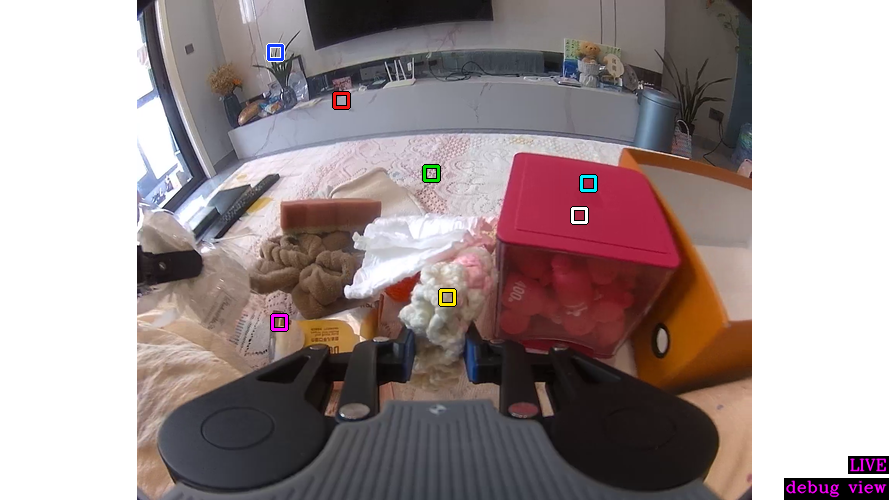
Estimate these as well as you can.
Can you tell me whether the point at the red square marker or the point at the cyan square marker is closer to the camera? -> the point at the cyan square marker
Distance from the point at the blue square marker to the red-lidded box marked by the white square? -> 2408 millimetres
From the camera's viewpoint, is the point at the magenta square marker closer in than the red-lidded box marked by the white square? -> no
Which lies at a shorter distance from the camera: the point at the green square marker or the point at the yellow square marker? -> the point at the yellow square marker
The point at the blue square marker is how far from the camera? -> 1464 millimetres
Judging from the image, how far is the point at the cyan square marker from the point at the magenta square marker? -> 277 millimetres
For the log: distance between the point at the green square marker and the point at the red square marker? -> 1554 millimetres
